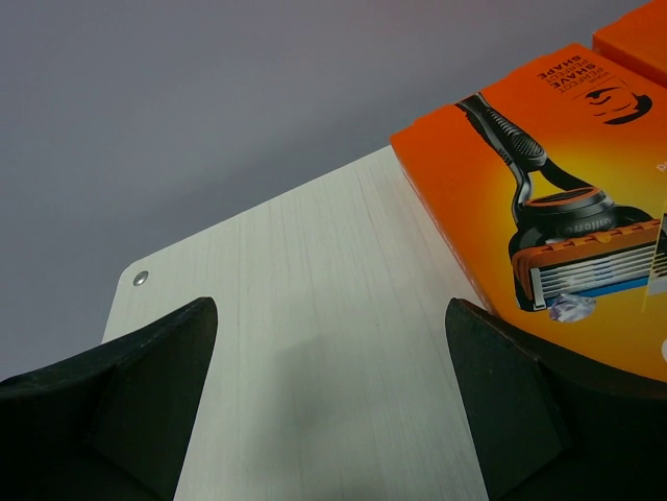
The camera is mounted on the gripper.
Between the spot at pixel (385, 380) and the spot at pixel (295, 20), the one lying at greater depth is the spot at pixel (295, 20).
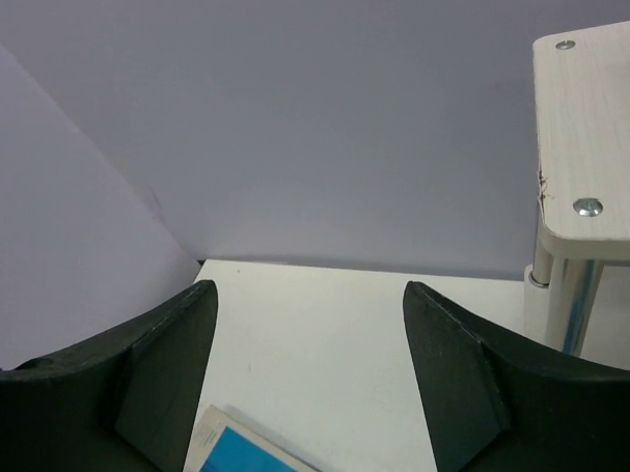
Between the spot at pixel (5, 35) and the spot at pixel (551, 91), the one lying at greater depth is the spot at pixel (5, 35).
